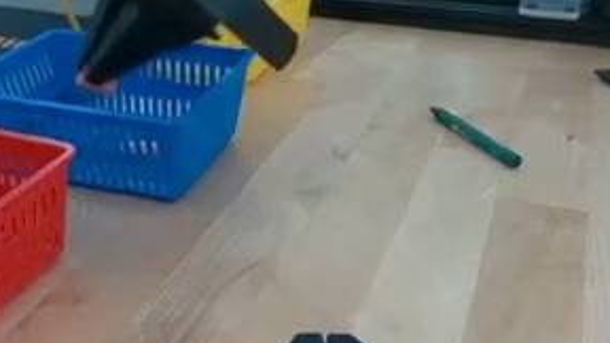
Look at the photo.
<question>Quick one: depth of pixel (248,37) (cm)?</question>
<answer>Pixel (248,37) sits 33.6 centimeters from the camera.</answer>
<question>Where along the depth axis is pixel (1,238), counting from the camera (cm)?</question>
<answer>The camera sees pixel (1,238) at a depth of 28.5 centimeters.</answer>
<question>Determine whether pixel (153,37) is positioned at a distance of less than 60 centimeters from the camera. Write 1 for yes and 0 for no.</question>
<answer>1</answer>
